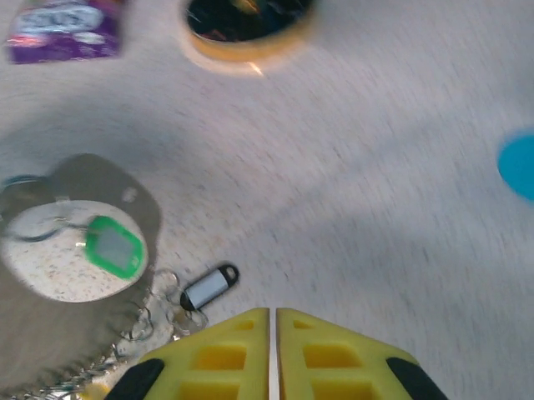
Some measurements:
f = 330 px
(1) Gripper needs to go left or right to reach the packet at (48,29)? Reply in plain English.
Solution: To line up with the packet at (48,29), the gripper must shift left.
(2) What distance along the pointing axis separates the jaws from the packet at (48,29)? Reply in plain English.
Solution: Along the gripper's pointing direction, the packet at (48,29) lies ahead of the fingertips by 35.6 centimetres.
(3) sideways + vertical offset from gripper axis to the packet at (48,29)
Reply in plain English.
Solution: The in-plane displacement from the gripper axis to the packet at (48,29) amounts to 25.7 centimetres left and 8.7 centimetres up.
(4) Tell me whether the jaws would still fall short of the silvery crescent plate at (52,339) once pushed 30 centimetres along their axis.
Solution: Nope.
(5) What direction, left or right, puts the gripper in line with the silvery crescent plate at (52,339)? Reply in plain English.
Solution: In this image, the silvery crescent plate at (52,339) sits on the gripper's left.
